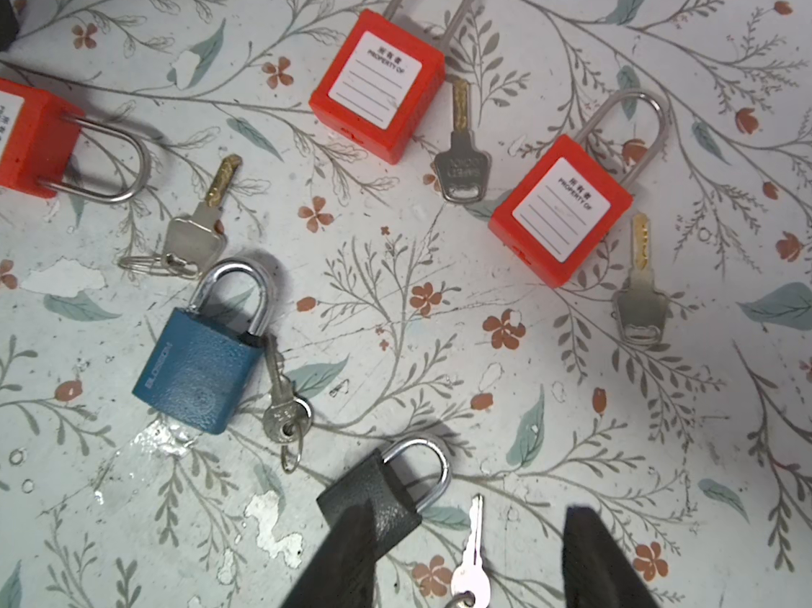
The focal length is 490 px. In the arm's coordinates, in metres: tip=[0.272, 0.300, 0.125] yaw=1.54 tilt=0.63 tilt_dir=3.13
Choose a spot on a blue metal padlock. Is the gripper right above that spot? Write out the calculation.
Blue metal padlock: at (202, 370)
Where the gripper would land: (468, 433)
Error right in the picture ≈ -0.102 m
Error up in the picture ≈ 0.025 m
Picture right, in the arm's axes = (cos(yaw), sin(yaw)) = (cos(1.54), sin(1.54)) = (0.031, 1.000)
Picture up, in the arm's axes = (-sin(yaw), cos(yaw)) = (-1.000, 0.031)
Move = error right * picture right + error up * picture up = -0.102 * (0.031, 1.000) + 0.025 * (-1.000, 0.031) = (-0.028, -0.101) m
Goal = tip + move = (0.272, 0.300) + (-0.028, -0.101) = (0.244, 0.199) m
Distance to move = sqrt((-0.028)^2 + (-0.101)^2) = 0.105 m
Lined up (within 0.02 m)? 0.105 >= 0.02, so no
